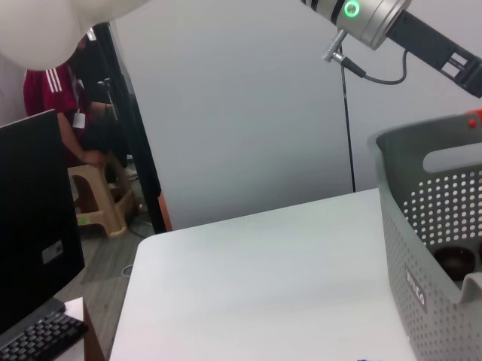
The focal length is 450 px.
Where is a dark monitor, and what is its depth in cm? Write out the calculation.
Pixel: (41, 250)
Opposite edges: (42, 113), (42, 304)
Size in pixels = 304 − 113 = 191 px
Actual size ≈ 37.9 cm
Distance from the camera = focal length × actual size / size in pixels = 450 × 37.9 / 191 = 89.3 cm
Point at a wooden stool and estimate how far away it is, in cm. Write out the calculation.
Pixel: (114, 203)
Opposite edges: (90, 166), (115, 235)
Size in pixels = √((115 − 90)² + (235 − 166)²) = 73 px
Actual size ≈ 44.2 cm
Distance from the camera = focal length × actual size / size in pixels = 450 × 44.2 / 73 = 272.5 cm
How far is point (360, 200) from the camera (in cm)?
80.0
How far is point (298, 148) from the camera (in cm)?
90.9
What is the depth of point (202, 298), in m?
0.629
